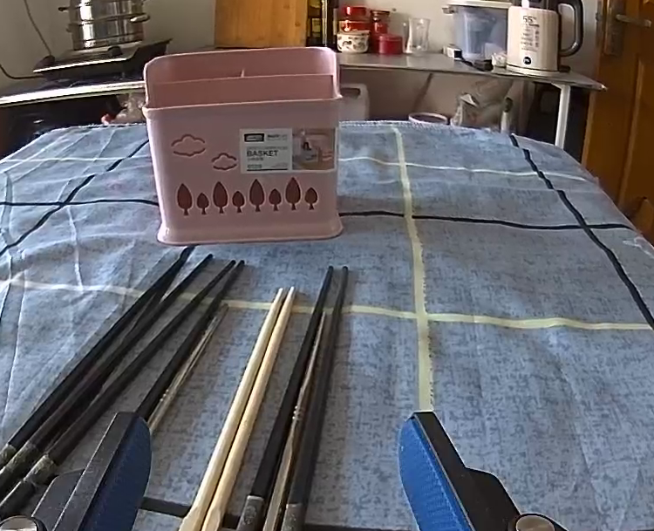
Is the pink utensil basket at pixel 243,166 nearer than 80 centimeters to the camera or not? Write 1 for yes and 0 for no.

1

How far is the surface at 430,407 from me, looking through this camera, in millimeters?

253

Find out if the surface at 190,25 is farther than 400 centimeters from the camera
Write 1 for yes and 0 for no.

0

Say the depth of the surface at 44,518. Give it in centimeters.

7.3

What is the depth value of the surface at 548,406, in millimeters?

248

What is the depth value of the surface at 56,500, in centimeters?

7.8

